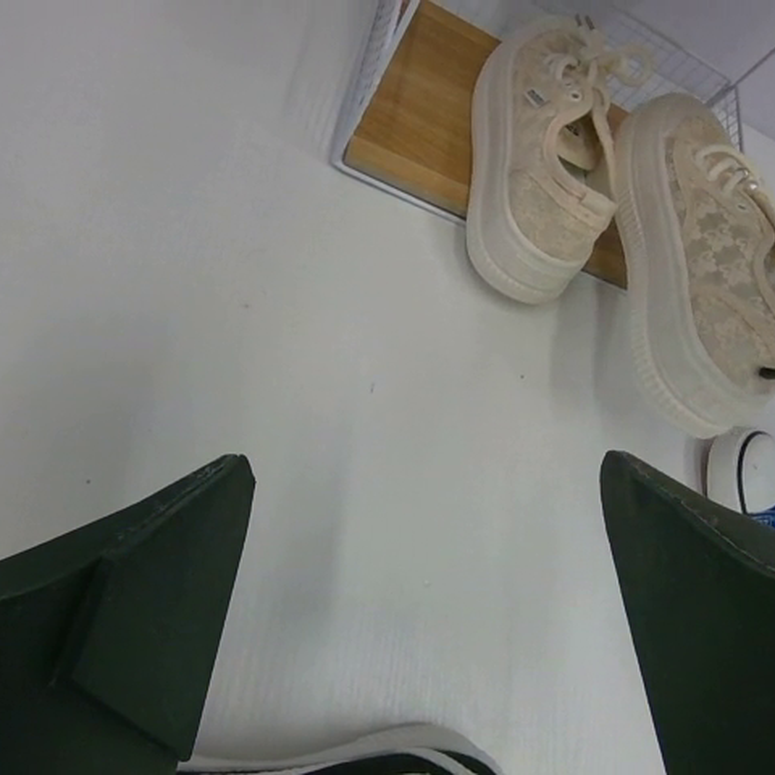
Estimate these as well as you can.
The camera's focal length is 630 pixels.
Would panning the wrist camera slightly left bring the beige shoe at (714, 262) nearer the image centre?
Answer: no
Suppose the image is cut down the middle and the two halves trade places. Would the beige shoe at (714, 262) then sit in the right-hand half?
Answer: no
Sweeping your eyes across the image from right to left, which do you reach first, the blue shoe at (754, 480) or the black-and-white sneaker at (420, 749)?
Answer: the blue shoe
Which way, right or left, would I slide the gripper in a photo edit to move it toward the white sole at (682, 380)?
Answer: right
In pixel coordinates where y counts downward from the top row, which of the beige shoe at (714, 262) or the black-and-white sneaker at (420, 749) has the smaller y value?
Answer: the beige shoe
